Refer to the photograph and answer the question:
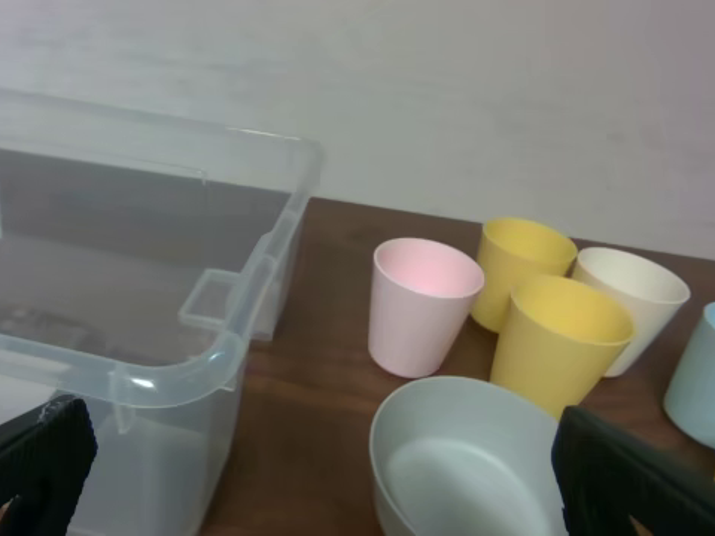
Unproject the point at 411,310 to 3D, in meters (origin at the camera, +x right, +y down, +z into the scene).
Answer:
(0.035, 0.027, 0.318)

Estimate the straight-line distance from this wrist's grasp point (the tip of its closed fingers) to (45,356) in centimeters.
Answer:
10.7

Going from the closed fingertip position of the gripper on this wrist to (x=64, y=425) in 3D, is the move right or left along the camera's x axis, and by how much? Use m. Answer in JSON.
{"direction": "left", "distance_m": 0.044}

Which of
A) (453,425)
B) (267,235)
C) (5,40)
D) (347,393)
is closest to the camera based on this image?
(267,235)

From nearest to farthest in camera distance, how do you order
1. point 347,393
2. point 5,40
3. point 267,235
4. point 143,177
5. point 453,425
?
point 267,235 → point 453,425 → point 347,393 → point 143,177 → point 5,40

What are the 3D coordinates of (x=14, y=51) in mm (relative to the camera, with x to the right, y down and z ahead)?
(-398, -252, 523)

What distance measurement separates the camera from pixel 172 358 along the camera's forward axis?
0.332 m

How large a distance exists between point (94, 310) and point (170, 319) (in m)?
0.060

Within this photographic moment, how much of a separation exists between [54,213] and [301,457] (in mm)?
301

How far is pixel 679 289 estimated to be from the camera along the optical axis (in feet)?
1.247

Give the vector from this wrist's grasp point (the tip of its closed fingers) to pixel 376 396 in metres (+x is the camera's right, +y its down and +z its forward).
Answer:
(0.021, 0.056, 0.246)

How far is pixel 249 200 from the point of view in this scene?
37.9 centimetres

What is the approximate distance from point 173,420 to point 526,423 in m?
0.212

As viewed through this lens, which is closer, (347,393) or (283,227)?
(283,227)

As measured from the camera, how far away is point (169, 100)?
542 millimetres

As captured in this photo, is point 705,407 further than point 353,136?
No

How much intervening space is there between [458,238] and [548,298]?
232 mm

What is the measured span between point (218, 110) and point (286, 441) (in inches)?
15.81

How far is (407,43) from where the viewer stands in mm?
510

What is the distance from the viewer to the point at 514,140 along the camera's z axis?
1.877 feet

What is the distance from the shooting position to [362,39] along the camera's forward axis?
507 mm

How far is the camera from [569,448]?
0.094 m

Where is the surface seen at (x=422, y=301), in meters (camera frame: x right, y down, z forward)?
(0.040, 0.021, 0.311)

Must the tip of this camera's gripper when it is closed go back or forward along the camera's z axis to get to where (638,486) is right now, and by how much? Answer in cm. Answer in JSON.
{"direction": "back", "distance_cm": 2.0}

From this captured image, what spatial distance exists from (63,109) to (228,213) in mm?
151

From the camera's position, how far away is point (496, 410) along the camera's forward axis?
30.2cm

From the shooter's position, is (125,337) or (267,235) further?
(125,337)
